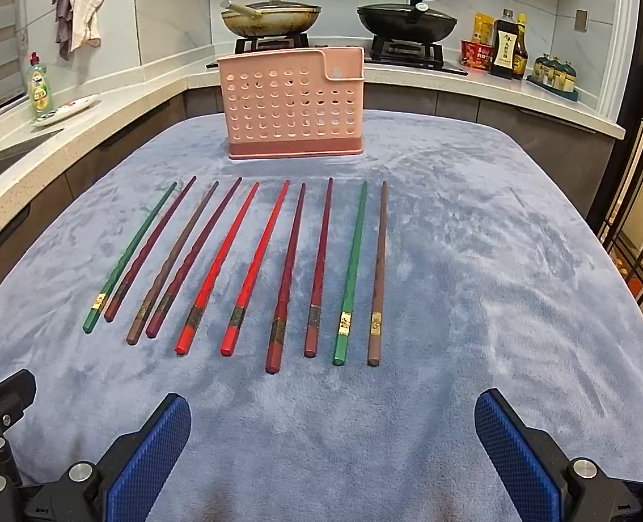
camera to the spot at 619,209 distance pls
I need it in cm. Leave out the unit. 83.6
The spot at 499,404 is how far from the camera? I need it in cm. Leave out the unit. 9.3
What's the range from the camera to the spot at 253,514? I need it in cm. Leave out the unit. 13.7
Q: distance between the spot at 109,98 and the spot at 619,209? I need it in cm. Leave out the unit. 153.1
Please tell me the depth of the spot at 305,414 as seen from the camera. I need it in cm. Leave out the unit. 18.2
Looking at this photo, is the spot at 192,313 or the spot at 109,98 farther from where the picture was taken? spot at 109,98
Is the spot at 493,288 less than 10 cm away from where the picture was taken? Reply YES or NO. NO
